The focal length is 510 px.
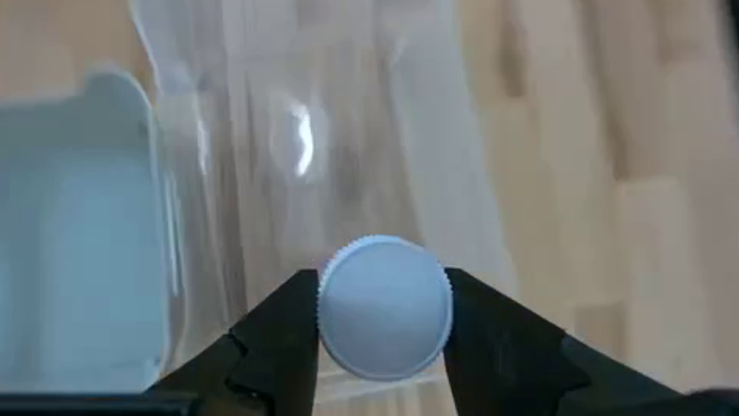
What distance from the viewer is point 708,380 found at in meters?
0.306

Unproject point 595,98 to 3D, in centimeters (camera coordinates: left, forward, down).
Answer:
(-13.9, 32.0, -6.8)

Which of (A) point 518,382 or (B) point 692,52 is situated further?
(B) point 692,52

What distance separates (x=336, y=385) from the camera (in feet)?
0.911

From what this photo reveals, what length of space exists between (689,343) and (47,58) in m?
0.410

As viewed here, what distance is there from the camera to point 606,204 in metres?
0.312

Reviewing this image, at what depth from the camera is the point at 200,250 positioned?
278mm

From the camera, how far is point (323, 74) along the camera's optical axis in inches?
11.85

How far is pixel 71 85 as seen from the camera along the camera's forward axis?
282 mm

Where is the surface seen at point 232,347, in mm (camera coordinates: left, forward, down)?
(19, 69, 19)

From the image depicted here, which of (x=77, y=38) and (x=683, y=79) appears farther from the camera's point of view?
(x=683, y=79)

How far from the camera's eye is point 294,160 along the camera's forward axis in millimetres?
292

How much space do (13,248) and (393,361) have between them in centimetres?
25.8

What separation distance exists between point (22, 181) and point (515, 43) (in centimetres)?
30.0

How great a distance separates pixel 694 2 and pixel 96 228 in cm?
39.4

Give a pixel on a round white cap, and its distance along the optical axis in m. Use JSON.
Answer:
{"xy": [383, 306], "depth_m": 0.100}

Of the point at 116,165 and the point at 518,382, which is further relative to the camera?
the point at 116,165

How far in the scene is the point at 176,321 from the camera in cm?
27.0
